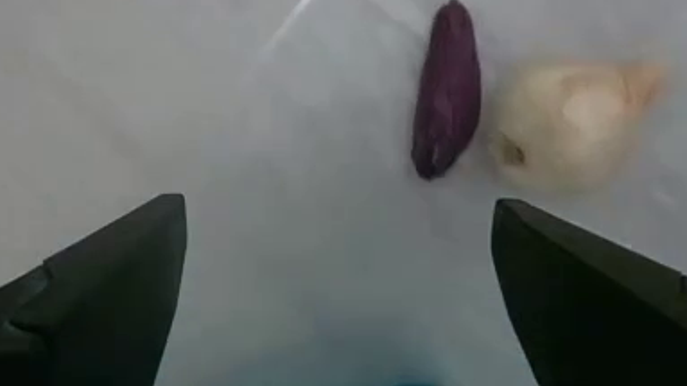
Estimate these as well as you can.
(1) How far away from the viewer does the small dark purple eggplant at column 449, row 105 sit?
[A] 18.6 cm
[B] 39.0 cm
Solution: [A] 18.6 cm
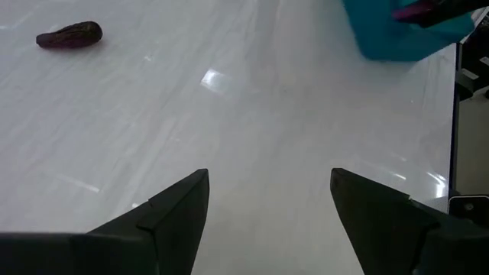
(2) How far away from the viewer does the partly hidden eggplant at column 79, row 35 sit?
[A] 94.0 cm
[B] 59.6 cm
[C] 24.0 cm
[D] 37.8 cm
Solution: [C] 24.0 cm
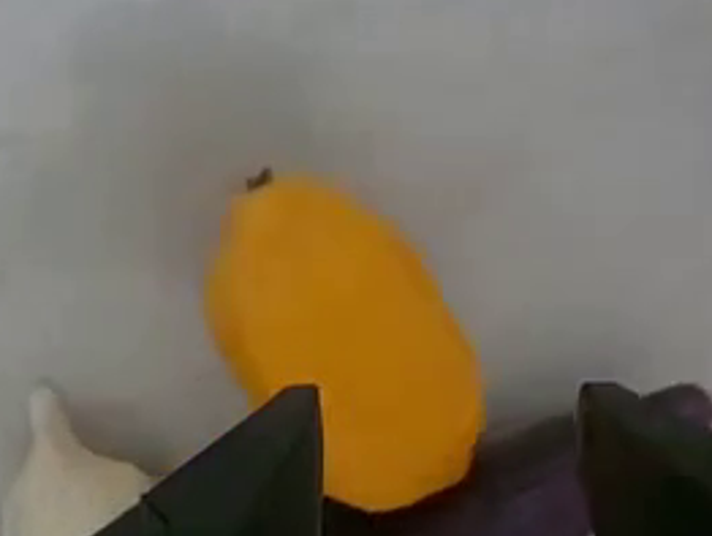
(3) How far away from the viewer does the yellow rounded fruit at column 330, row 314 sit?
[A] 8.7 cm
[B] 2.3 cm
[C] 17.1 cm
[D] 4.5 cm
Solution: [C] 17.1 cm
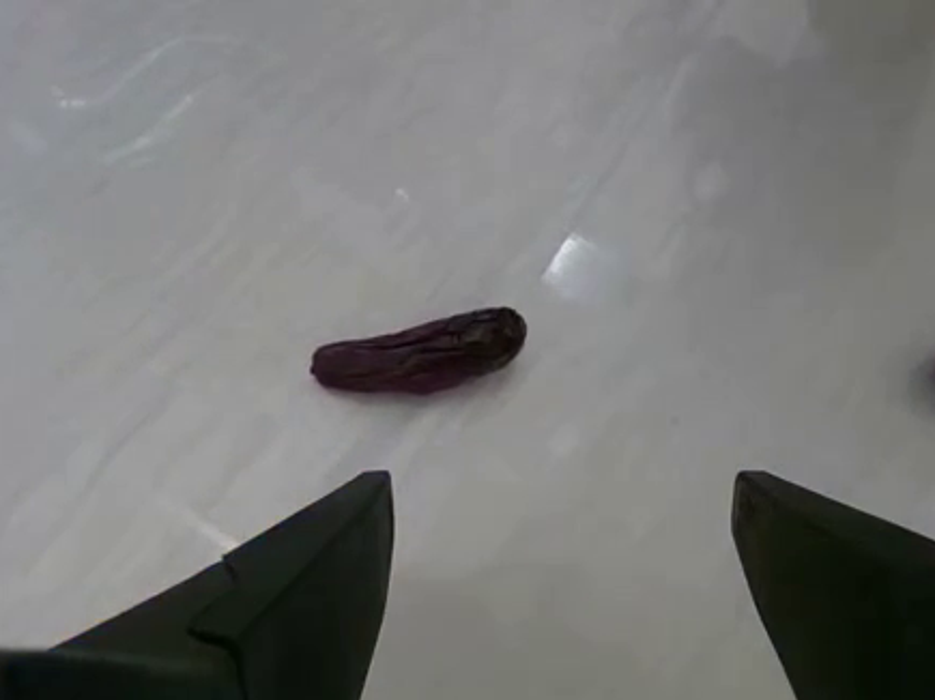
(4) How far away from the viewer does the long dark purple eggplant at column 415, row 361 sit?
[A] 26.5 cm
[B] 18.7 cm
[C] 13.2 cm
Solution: [B] 18.7 cm
